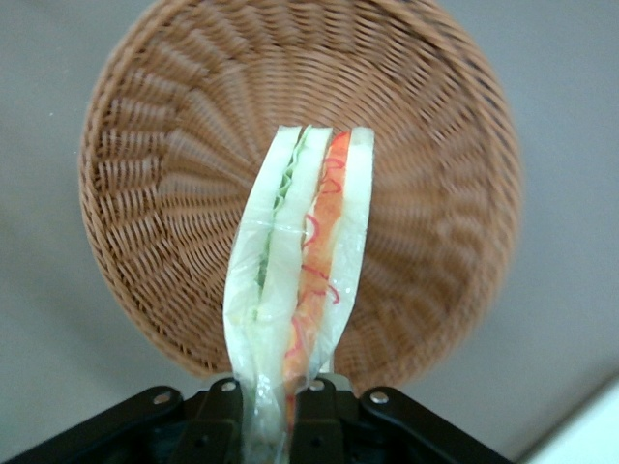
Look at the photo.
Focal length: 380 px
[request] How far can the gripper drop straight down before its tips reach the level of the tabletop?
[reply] The tips are 14.5 centimetres up.
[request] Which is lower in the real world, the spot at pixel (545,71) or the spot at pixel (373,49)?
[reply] The spot at pixel (545,71) is lower.
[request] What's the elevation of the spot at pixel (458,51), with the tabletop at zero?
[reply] It's 5.7 centimetres up.
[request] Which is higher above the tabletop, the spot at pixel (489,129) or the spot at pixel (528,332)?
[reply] It's the spot at pixel (489,129).
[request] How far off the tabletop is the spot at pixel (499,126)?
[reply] Its height is 5.8 centimetres.
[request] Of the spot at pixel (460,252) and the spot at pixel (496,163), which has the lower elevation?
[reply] The spot at pixel (460,252) is lower.
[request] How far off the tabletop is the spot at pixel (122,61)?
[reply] It's 5.5 centimetres up.
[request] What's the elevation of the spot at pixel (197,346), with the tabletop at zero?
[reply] It's 4.3 centimetres up.
